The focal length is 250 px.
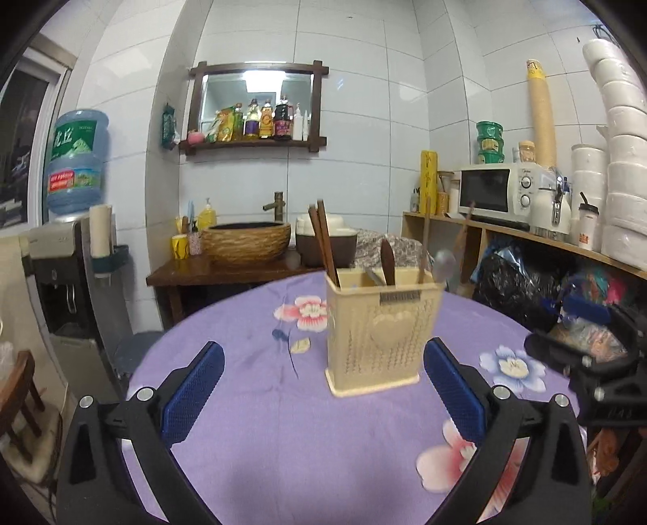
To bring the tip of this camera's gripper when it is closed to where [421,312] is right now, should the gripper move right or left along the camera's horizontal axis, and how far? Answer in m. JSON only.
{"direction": "right", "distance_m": 0.116}

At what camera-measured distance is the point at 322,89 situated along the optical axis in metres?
1.12

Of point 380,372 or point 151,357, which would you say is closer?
point 380,372

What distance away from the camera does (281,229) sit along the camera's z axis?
925 mm

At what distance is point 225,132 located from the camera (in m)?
1.00

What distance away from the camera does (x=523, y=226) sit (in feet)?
2.33

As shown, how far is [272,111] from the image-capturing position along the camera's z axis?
1.04 m

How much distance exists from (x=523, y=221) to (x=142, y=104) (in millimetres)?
1548

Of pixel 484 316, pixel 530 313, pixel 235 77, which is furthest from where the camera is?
pixel 235 77

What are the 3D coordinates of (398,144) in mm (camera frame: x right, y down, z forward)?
(449, -764, 1310)

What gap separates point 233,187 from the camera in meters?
1.18

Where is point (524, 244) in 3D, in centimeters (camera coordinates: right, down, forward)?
(75.2, -9.8, 70.7)

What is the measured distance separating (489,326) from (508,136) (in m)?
1.22

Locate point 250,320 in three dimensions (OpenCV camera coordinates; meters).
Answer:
(-0.151, 0.102, 0.486)

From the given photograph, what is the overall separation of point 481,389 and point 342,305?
0.637 feet

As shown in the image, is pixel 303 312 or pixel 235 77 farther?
pixel 235 77

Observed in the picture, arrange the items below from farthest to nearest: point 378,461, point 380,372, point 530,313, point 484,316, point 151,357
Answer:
1. point 530,313
2. point 484,316
3. point 151,357
4. point 380,372
5. point 378,461

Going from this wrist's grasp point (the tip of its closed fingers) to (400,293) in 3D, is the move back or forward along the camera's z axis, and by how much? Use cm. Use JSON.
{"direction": "forward", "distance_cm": 13.4}

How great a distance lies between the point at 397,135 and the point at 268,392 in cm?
149.0

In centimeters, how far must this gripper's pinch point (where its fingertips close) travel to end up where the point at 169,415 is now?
8.9

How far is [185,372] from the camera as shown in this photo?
7.7 centimetres

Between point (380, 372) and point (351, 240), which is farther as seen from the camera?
point (351, 240)

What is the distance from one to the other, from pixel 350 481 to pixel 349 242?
0.79m

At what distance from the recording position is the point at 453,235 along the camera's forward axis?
1250 mm

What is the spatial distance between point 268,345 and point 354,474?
0.27 metres

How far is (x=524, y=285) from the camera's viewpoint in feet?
2.09

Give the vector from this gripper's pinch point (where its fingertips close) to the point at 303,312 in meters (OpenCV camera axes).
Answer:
(-0.045, 0.056, 0.408)
